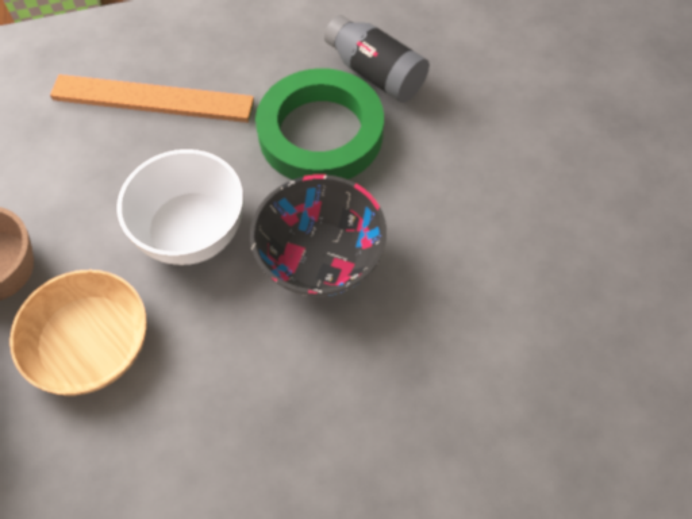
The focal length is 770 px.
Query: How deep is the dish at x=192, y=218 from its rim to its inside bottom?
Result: about 4.0 cm
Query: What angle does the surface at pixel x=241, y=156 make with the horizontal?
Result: about 0°
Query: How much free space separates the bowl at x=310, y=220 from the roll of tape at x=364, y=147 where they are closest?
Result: about 2.5 cm
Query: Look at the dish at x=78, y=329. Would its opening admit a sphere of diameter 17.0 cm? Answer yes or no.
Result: no
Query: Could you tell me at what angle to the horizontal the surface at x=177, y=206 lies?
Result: about 0°
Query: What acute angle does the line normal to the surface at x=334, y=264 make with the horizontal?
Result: about 90°
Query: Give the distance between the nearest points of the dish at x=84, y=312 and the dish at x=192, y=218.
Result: about 2.7 cm
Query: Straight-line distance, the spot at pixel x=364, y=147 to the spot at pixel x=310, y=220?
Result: about 8.1 cm
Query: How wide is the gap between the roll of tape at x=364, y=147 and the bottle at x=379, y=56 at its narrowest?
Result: about 0.8 cm
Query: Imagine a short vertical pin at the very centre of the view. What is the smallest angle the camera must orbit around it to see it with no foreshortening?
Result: about 61°
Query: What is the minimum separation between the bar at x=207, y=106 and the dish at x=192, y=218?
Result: about 7.3 cm
